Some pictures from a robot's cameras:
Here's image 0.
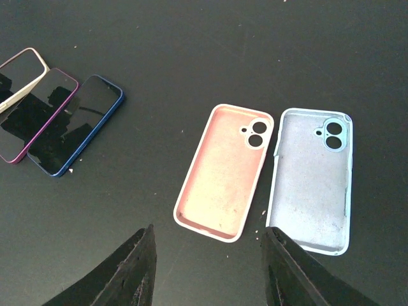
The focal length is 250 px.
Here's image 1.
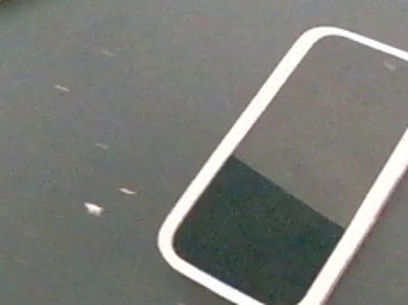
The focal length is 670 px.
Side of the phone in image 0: left.
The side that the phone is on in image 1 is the right.
